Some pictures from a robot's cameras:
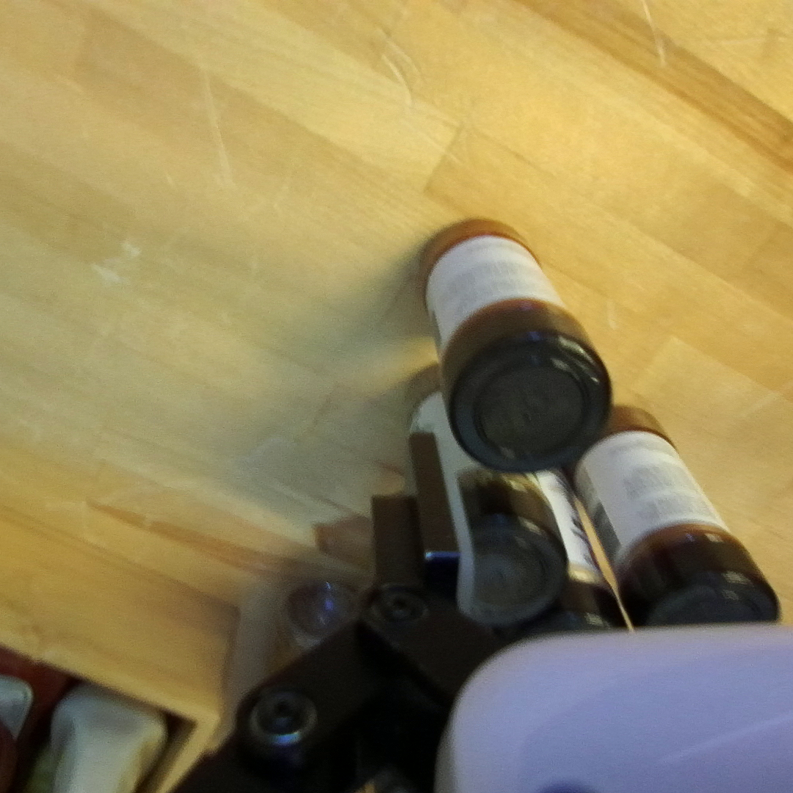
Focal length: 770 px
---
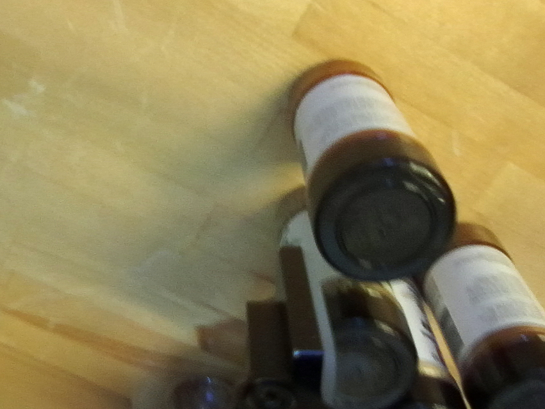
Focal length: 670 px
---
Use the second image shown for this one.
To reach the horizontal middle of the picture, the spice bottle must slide left.
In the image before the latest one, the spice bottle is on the right.
